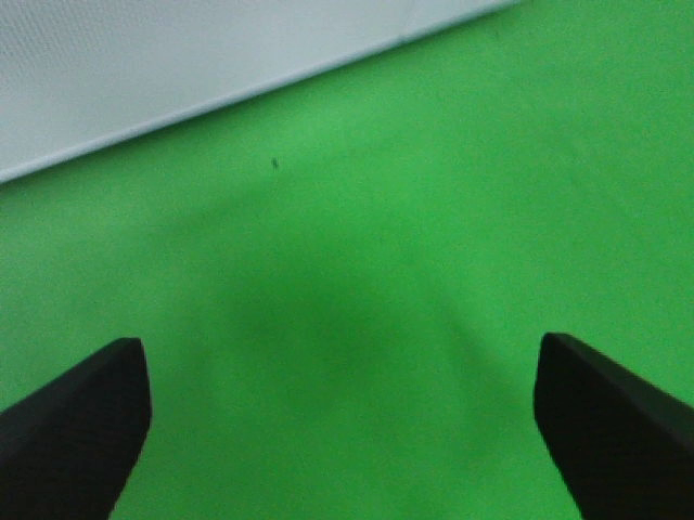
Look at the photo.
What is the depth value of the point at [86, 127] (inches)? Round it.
8

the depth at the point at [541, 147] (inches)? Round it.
9

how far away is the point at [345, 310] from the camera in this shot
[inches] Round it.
8

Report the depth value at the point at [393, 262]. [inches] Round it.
8

